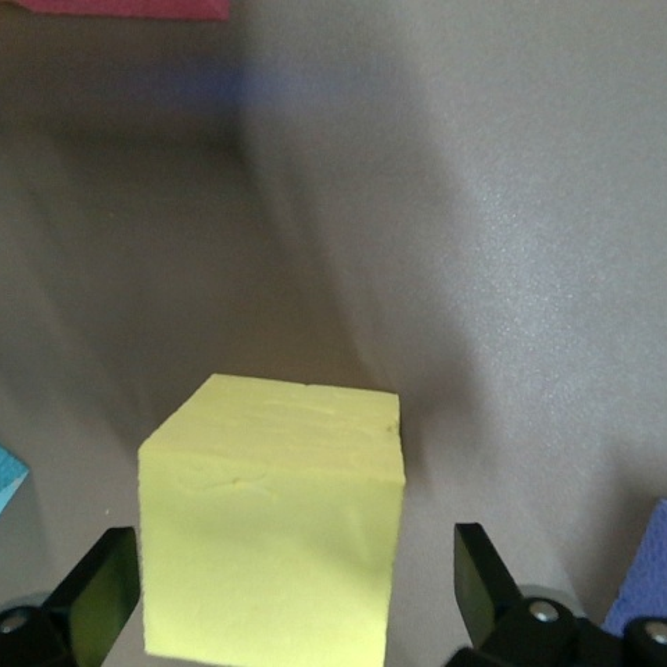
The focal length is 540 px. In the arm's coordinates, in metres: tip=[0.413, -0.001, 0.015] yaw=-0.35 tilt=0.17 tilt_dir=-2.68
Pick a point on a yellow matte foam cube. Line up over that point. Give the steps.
Yellow matte foam cube: pixel (271, 480)
Spot straight below the gripper: (297, 531)
Offset right in the picture ≈ 0.002 m
Offset up in the picture ≈ 0.039 m
Picture right, in the arm's axes = (cos(yaw), sin(yaw)) = (cos(-0.35), sin(-0.35)) = (0.939, -0.343)
Picture up, in the arm's axes = (-sin(yaw), cos(yaw)) = (0.343, 0.939)
Move = offset right × picture right + offset up × picture up = 0.002 × (0.939, -0.343) + 0.039 × (0.343, 0.939) = (0.015, 0.036) m
New position = tip + move = (0.413, -0.001) + (0.015, 0.036) = (0.428, 0.035) m
Length of the move = √(0.015² + 0.036²) = 0.039 m
Lined up before moving (within 0.02 m)? 0.039 ≥ 0.02, so no
